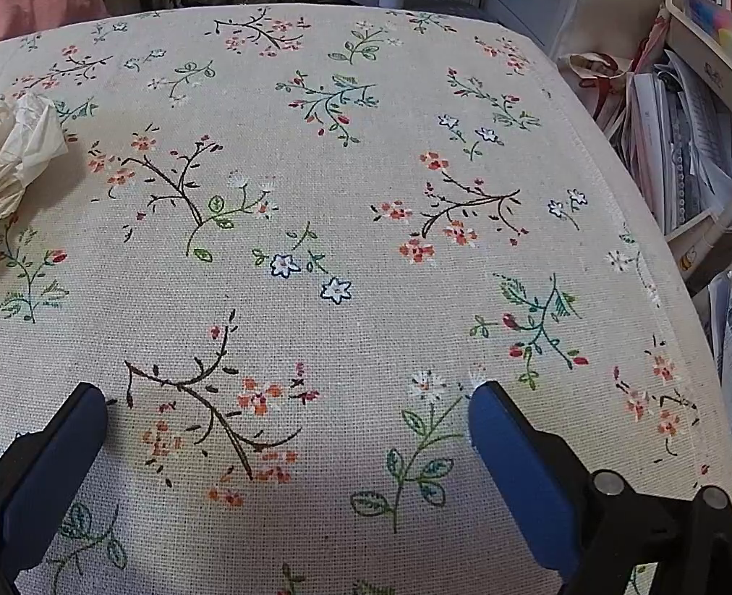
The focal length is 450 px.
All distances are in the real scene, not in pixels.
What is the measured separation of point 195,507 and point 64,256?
9.3 cm

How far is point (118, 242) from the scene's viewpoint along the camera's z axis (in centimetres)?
13.0

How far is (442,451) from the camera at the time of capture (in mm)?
112

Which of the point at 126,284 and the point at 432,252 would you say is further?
the point at 432,252

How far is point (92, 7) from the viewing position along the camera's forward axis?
15.96 inches

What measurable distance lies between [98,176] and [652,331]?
8.48 inches

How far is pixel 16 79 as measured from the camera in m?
0.169

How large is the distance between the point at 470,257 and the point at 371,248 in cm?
3.4

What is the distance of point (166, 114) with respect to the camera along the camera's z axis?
0.539ft

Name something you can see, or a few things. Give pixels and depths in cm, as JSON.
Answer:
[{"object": "tablecloth", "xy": [435, 141], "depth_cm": 17.4}]

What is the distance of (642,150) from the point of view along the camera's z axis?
0.623 m

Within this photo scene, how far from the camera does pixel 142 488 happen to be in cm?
9.5

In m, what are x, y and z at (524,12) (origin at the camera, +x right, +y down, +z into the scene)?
(0.347, -0.553, 0.726)

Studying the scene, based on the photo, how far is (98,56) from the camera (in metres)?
0.184

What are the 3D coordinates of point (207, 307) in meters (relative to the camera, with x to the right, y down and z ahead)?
(-0.046, 0.003, 0.124)

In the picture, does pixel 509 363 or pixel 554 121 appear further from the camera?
pixel 554 121

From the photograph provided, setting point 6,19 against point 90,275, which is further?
point 6,19

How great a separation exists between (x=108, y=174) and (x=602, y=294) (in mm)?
188
